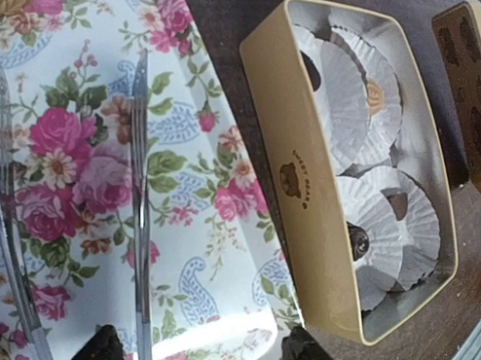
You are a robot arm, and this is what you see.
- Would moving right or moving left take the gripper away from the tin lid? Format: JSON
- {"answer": "left"}
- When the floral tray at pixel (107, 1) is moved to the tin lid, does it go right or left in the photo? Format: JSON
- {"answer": "right"}
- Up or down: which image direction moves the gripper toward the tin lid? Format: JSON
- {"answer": "up"}
